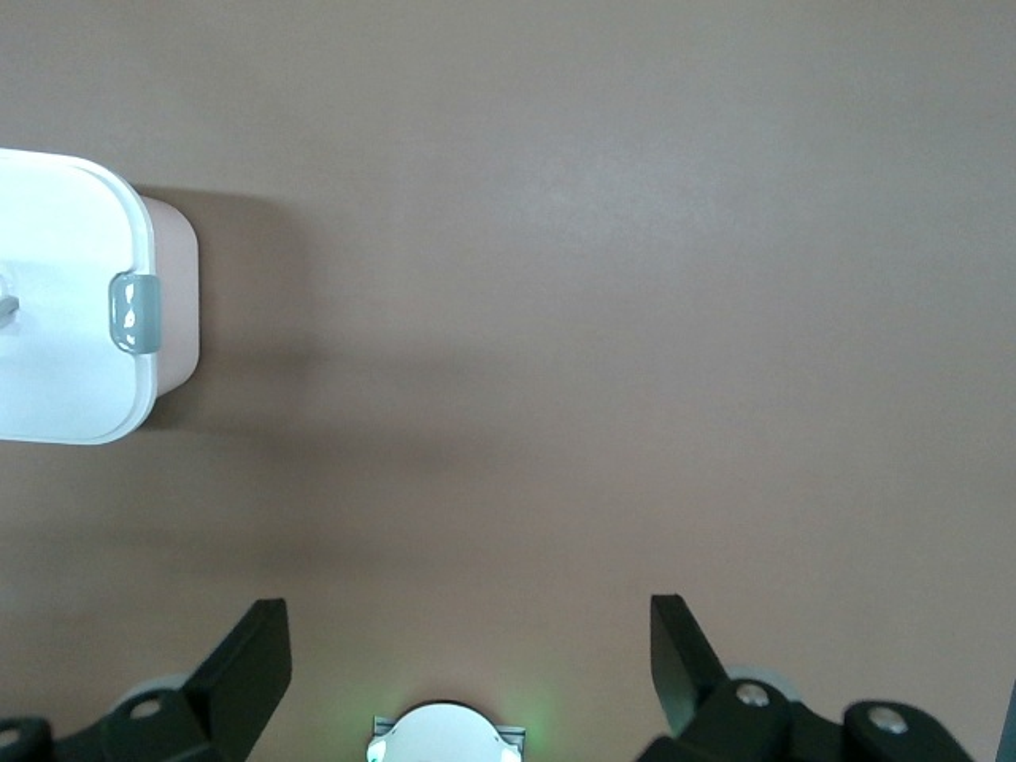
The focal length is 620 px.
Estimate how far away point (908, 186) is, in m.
0.618
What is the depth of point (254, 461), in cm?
68.5
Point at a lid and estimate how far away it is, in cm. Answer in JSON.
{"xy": [80, 284], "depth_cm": 49.3}
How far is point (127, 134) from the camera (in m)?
0.616
